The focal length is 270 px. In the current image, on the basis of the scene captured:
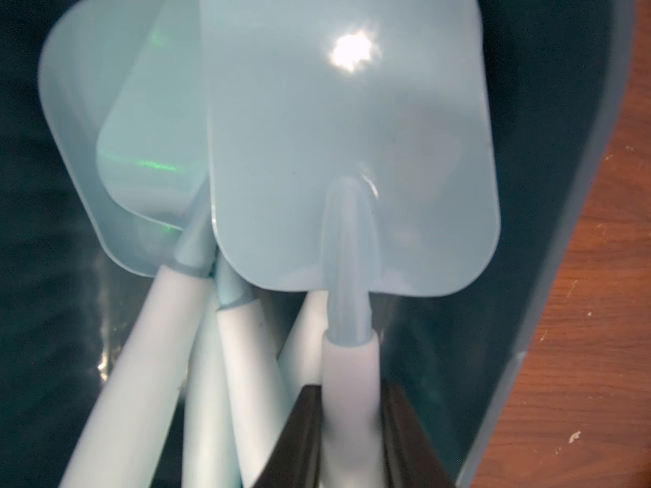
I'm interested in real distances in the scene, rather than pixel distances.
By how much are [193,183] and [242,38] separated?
1.74 inches

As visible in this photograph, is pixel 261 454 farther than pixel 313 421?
Yes

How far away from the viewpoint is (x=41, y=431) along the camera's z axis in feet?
0.406

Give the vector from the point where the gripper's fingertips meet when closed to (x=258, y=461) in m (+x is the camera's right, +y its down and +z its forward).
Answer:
(-0.033, 0.020, 0.003)

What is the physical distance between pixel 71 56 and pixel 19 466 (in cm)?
14.7

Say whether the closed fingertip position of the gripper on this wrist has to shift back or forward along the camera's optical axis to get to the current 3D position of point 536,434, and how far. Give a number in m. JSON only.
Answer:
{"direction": "forward", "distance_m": 0.083}

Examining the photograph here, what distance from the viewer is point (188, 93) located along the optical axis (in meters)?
0.087

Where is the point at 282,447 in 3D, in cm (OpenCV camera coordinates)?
(-1.0, 4.5, 6.6)

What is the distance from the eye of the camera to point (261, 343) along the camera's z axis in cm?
10.7

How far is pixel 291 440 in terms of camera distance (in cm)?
6.8

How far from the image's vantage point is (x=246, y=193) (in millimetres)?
86

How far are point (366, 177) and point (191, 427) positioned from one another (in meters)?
0.115

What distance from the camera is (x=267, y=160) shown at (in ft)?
0.274

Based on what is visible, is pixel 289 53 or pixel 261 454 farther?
pixel 261 454

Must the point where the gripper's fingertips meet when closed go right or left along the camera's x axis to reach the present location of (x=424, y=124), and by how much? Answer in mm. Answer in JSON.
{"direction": "right", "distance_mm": 19}

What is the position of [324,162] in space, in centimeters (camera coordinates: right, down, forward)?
(0.0, -2.3, 8.4)

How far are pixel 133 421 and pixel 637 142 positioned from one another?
0.803 ft

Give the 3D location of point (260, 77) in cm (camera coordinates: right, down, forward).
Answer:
(-1.8, -4.4, 7.9)

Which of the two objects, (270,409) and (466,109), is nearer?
(466,109)

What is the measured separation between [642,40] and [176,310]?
0.737ft

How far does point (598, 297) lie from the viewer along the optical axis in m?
0.154

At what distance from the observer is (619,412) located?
0.596 feet

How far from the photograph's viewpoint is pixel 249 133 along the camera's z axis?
0.082 m

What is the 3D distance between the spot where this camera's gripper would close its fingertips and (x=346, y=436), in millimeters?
19

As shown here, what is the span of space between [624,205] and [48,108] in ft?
0.830
